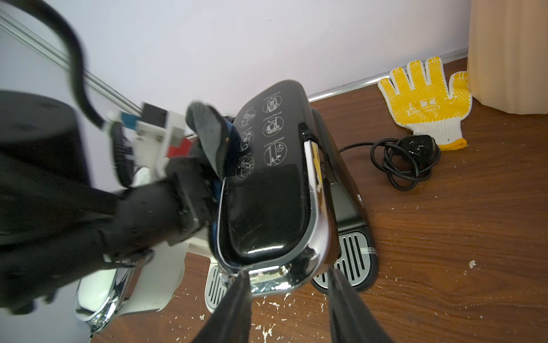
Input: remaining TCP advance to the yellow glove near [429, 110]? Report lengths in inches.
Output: 12.2 in
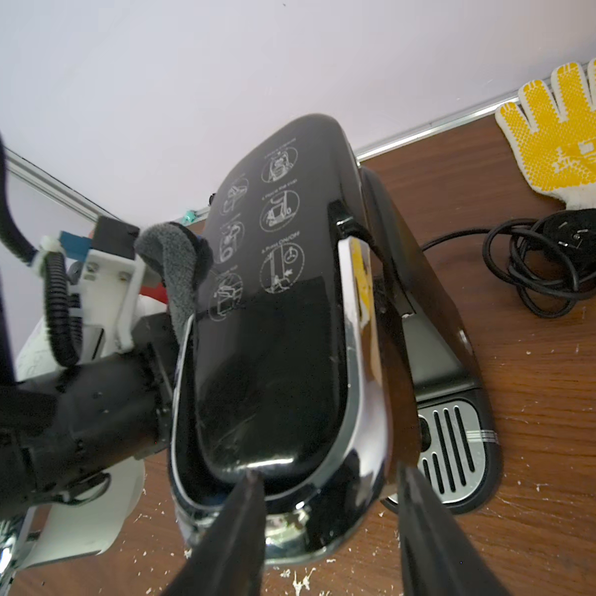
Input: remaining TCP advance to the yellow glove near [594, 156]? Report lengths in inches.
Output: 11.3 in
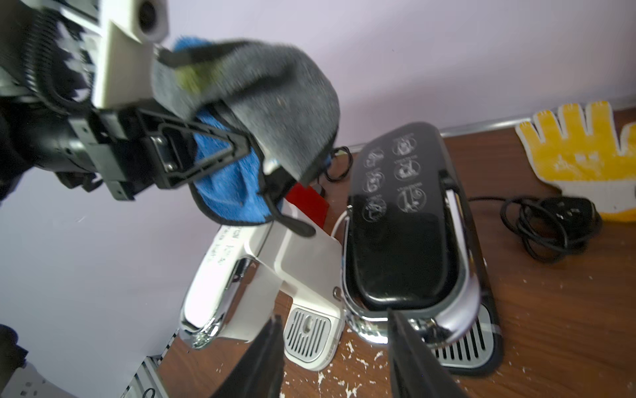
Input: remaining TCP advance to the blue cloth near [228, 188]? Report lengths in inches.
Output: 5.2 in
